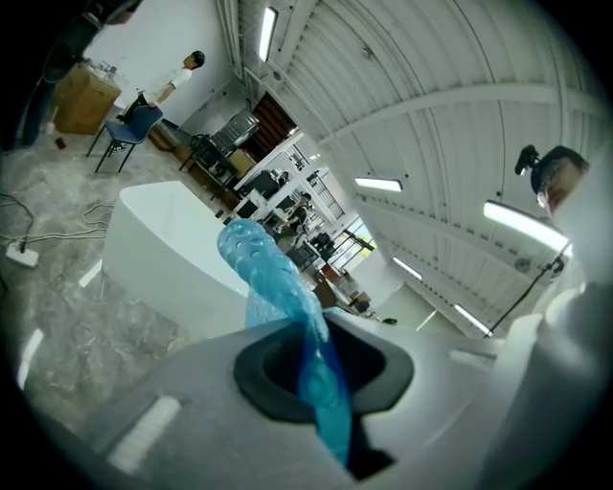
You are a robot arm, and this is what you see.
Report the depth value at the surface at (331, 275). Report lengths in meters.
It's roughly 5.81 meters from the lens.

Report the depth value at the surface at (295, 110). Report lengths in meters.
It's roughly 3.15 meters from the lens.

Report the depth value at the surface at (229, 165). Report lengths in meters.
It's roughly 2.94 meters from the lens.

